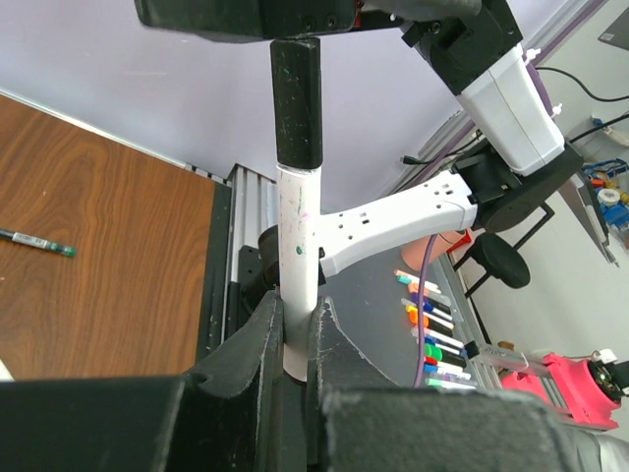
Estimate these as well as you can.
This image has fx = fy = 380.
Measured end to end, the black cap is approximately 3.1 centimeters.
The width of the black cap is 1.1 centimeters.
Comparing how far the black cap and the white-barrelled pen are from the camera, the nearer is the black cap.
